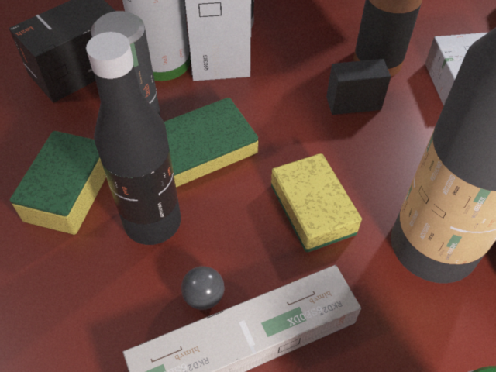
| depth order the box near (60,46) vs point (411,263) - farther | the box near (60,46) |
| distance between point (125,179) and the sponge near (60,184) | 0.12m |
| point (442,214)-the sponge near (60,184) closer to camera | point (442,214) |
